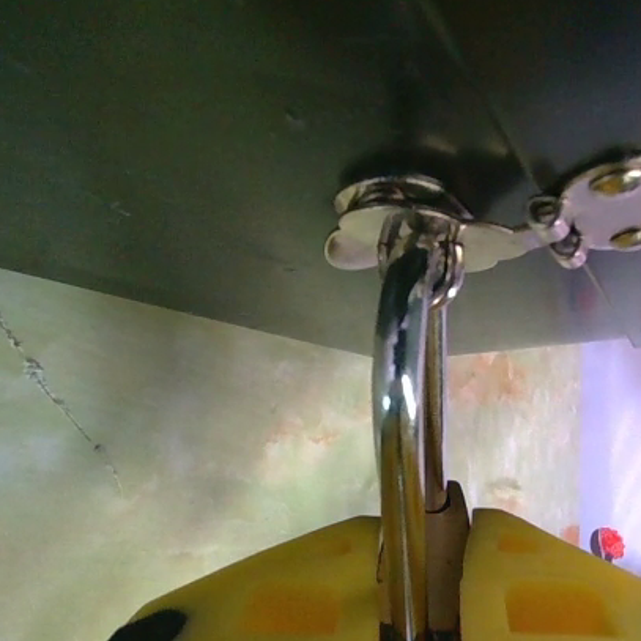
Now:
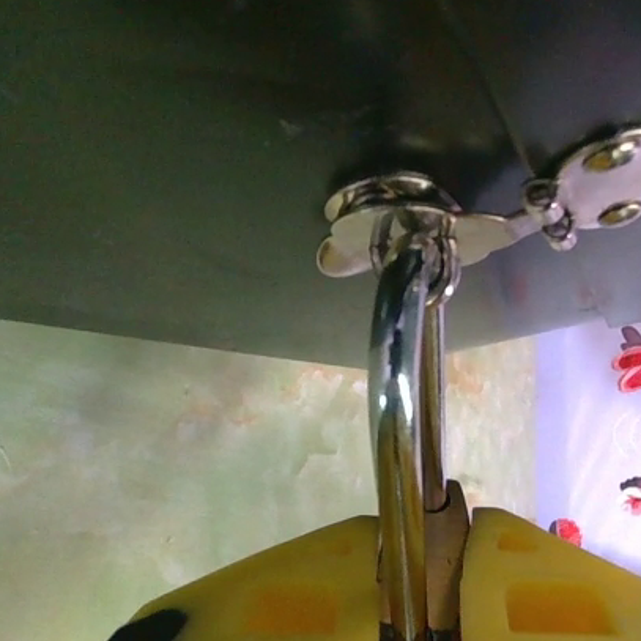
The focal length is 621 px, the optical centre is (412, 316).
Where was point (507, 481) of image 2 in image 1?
[554, 490]
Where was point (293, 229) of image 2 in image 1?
moved
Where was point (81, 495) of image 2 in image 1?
[181, 516]
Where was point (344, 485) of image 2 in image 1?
hidden
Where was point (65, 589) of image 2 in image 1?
hidden
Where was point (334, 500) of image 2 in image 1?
hidden
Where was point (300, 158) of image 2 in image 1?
moved
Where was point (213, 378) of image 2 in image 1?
[295, 397]
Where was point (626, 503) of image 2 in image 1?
out of view
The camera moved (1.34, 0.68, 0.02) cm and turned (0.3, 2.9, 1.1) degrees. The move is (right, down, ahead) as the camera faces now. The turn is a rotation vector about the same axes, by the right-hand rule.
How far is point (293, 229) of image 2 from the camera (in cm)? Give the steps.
Same point in image 1: it moved, so can't triangulate
Depth by eye ~ 8.5 cm
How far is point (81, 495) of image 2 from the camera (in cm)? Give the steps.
Same point in image 1: (181, 516)
Lens distortion: small
Corrected for the turn = (181, 516) rotated by (-0.3, -2.9, -1.1) degrees = (148, 529)
Parallax in x = 148 - 81 = 67 px
Pixels from centre = 148 - 412 = -264 px
Depth = (focal length * move right - pixels from centre * move ahead) / parallax = (621 * 1.34 - (-264) * 0.02) / 67 = (832.14 - (-5.28)) / 67 = 837.42 / 67 = 12.5 cm
